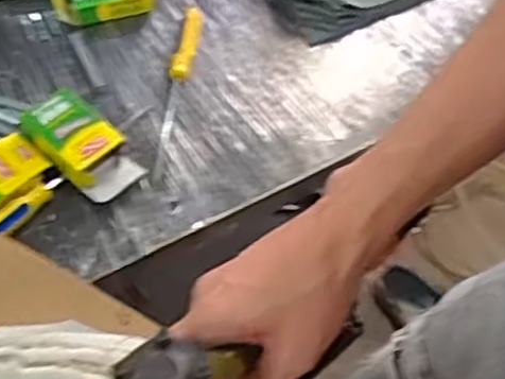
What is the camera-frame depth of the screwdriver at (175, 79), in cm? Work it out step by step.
Edges: (200, 8), (150, 181)
Actual size parallel to the image plane ≈ 24.1 cm
Apparent size = √((200 − 150)² + (181 − 8)²) = 180 px
Focal length ≈ 760 px
Distance = focal length × actual size / apparent size = 760 × 24.1 / 180 = 101.8 cm
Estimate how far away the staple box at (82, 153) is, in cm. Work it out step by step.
Edges: (41, 102), (126, 191)
Actual size parallel to the image plane ≈ 15.4 cm
Apparent size = √((126 − 41)² + (191 − 102)²) = 123 px
Distance = focal length × actual size / apparent size = 760 × 15.4 / 123 = 95.2 cm
